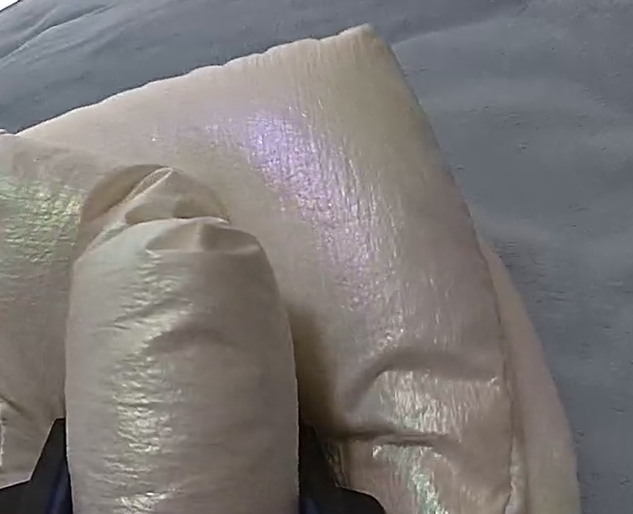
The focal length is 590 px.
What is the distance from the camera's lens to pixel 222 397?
8.9 centimetres

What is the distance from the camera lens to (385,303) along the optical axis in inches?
4.94

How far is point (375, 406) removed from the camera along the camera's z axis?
4.61 inches

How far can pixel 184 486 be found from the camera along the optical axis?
3.21 inches

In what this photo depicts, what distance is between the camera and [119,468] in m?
0.082

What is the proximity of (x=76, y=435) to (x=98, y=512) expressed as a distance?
0.046ft

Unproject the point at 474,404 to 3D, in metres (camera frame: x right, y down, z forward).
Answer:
(0.033, 0.029, 0.116)

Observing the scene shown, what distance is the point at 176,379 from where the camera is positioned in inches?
3.42

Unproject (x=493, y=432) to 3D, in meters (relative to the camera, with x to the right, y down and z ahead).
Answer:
(0.037, 0.034, 0.113)

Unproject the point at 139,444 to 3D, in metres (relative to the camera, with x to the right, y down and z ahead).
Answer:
(-0.026, 0.028, 0.083)

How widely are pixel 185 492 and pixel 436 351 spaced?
0.198 feet

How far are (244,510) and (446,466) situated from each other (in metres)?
0.044

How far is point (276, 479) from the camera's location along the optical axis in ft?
0.300

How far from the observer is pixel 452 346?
121 mm

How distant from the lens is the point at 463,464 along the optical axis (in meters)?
0.109
